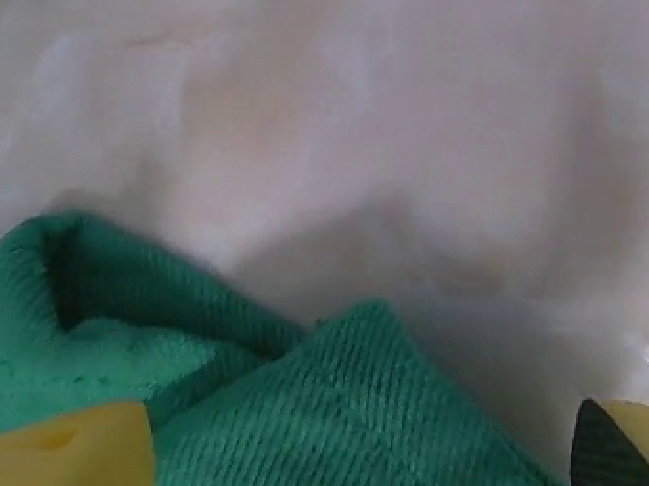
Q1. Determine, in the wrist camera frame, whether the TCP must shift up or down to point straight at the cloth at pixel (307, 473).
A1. Down

